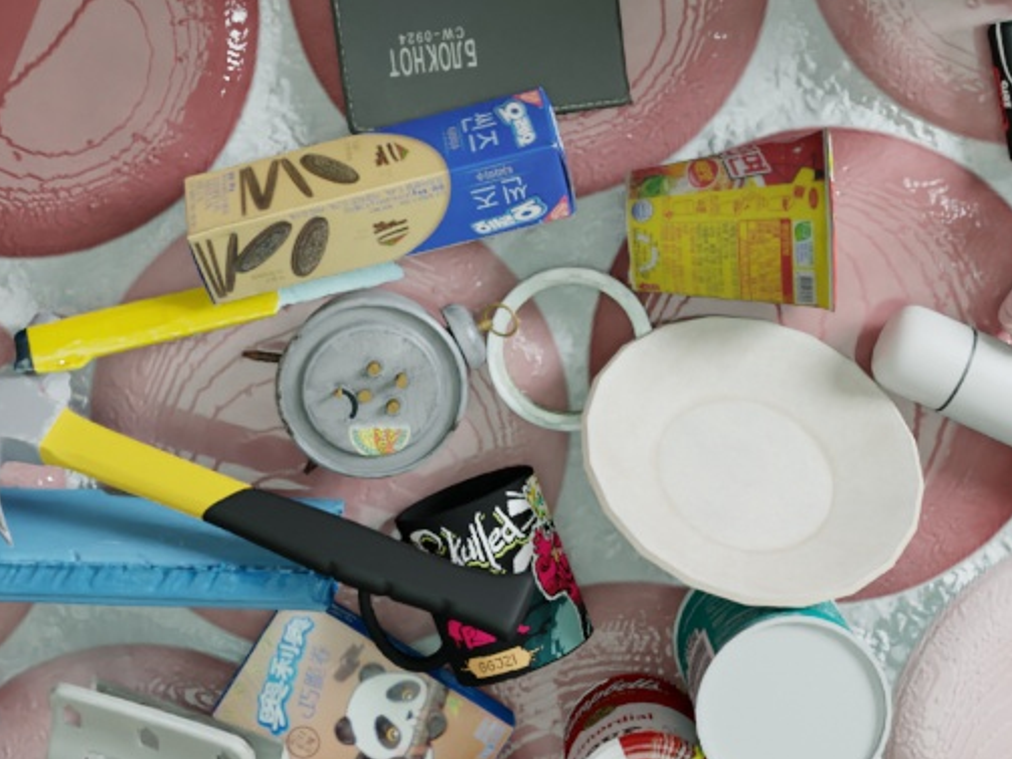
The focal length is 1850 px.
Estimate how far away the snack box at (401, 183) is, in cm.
100.4
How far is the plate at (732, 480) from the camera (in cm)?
100.3
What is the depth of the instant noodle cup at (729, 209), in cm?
100.7
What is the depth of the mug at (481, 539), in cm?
102.5
